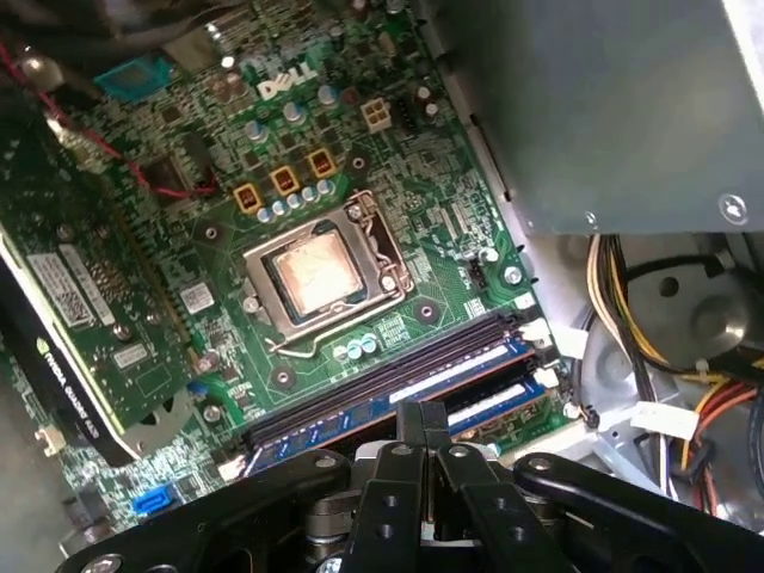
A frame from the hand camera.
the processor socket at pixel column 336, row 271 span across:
0.068 m.
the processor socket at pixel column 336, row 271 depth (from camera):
0.214 m.
